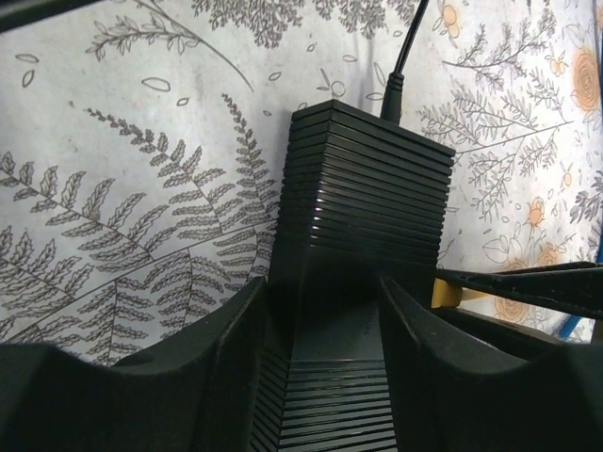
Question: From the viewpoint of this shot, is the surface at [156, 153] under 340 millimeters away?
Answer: yep

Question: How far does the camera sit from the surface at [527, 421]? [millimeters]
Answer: 45 millimeters.

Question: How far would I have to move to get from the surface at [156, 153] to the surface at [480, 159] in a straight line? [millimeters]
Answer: I'd say 170 millimeters.

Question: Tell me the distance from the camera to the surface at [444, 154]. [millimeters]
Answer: Roughly 162 millimeters.

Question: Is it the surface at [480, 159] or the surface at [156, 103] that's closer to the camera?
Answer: The nearer one is the surface at [156, 103].

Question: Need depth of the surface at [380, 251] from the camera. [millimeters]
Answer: That's 147 millimeters.

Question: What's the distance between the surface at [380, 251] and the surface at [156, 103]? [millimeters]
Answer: Somewhere around 91 millimeters.

